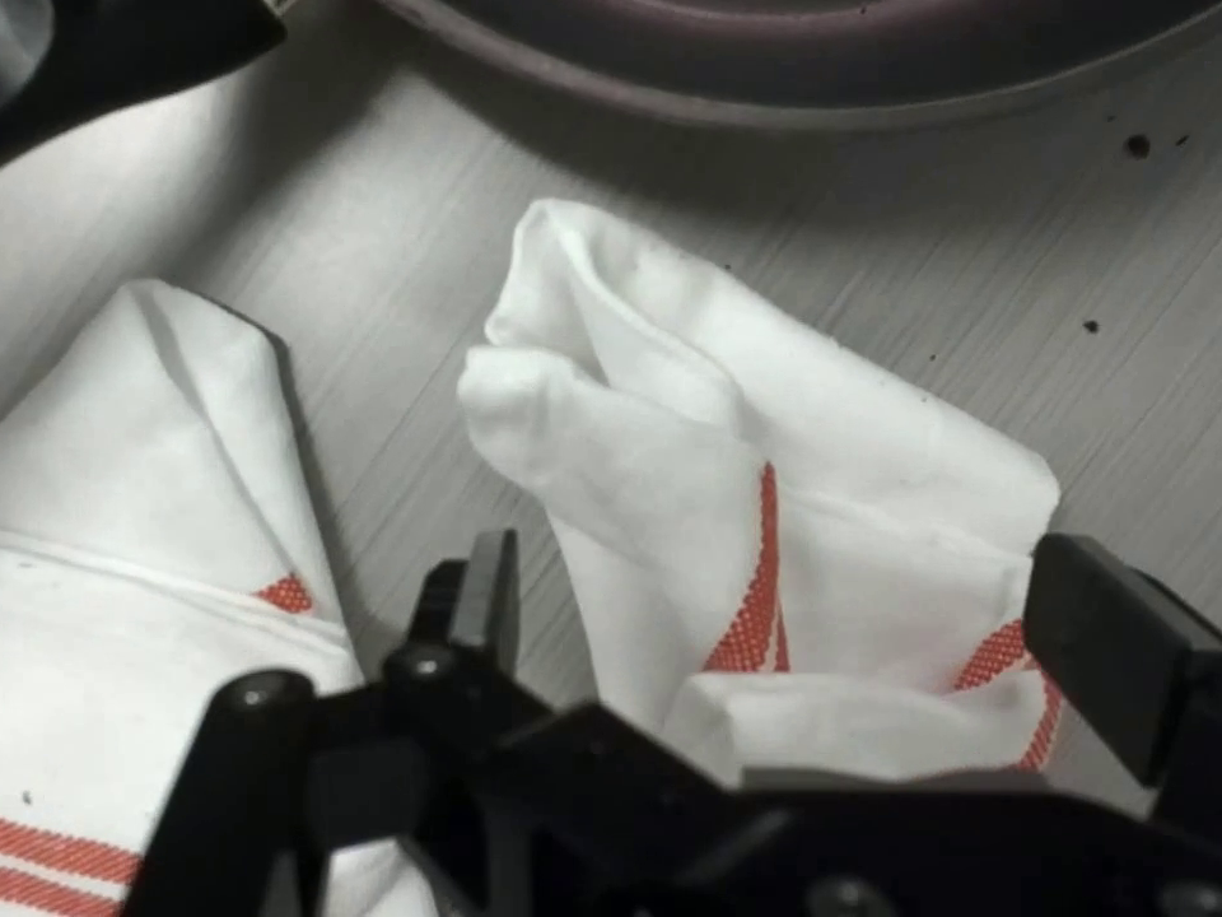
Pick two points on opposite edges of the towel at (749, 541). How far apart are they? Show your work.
True size ~ 13.4 cm
Opposite edges: (463, 373), (1055, 722)
Size in pixels = sqrt((1055 - 463)**2 + (722 - 373)**2) = 687 px
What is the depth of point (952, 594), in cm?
20.6
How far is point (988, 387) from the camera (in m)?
0.237
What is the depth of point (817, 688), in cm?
15.9
